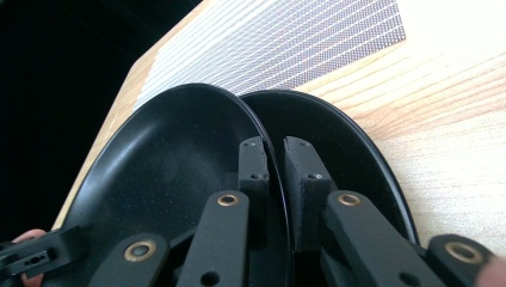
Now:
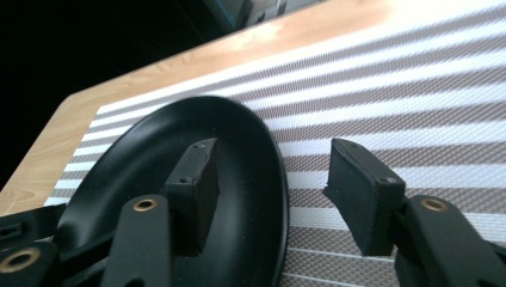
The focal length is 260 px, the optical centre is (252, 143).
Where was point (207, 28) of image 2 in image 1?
hidden
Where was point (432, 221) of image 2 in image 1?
on the gripper
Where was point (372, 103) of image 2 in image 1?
out of view
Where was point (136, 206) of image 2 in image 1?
on the gripper
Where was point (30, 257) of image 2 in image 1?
on the gripper
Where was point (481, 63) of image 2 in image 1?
out of view
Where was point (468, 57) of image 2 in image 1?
out of view
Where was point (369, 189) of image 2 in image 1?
on the gripper
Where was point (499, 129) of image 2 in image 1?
out of view
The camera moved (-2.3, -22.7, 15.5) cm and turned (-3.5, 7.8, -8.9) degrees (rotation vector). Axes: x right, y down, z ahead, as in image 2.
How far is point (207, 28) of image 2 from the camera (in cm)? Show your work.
In image 1: hidden, so can't triangulate
Estimated depth ≈ 118.2 cm
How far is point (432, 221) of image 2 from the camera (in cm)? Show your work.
In image 1: it moves with the camera, so can't triangulate
Estimated depth ≈ 5.9 cm
